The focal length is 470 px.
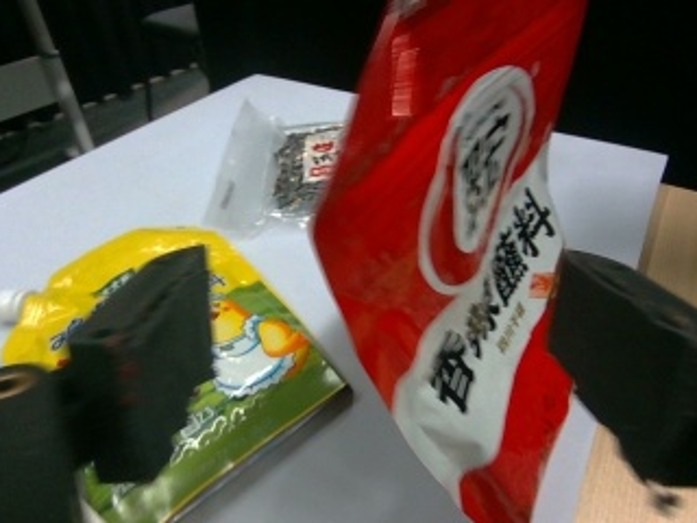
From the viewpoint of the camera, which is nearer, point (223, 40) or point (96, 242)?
point (96, 242)

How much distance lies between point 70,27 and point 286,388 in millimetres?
2055

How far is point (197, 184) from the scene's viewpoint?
1.390 ft

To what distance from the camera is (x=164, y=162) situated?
0.456 m

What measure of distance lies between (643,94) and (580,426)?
0.908m

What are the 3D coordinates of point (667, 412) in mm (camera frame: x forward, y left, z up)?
(68, -45, -21)

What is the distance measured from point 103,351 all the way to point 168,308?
0.044 feet

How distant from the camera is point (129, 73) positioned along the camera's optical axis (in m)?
2.020

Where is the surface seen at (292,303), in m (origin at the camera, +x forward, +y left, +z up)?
(0.305, 0.036, -0.027)

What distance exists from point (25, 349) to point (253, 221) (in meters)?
0.173

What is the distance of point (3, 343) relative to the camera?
282 mm

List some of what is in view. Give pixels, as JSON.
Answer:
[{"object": "bag", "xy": [454, 271]}]

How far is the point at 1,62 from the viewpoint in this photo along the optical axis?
4.587 ft

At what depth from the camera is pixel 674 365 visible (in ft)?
0.217

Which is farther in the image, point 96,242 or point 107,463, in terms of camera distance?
point 96,242

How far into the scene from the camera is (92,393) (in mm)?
64

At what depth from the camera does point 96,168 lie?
448 mm

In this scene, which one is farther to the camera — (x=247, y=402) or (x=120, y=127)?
(x=120, y=127)
